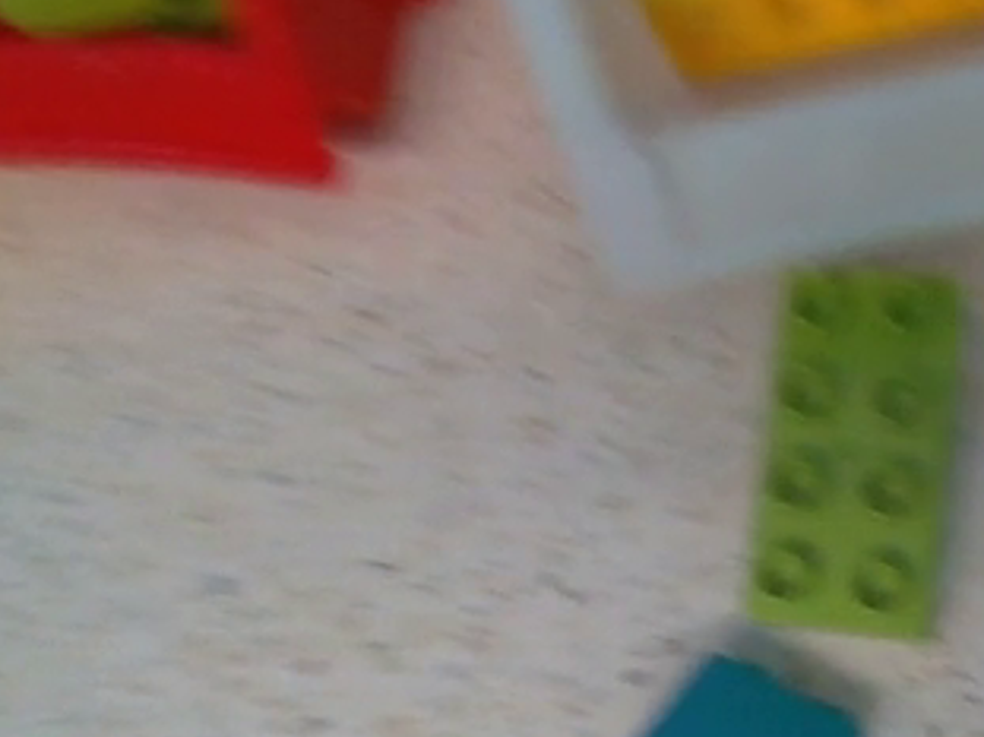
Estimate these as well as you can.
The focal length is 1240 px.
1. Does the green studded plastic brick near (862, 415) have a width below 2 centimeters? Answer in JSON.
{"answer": false}
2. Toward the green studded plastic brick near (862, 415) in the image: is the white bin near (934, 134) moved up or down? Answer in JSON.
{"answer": "down"}
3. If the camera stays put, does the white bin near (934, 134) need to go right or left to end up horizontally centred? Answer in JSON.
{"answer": "left"}
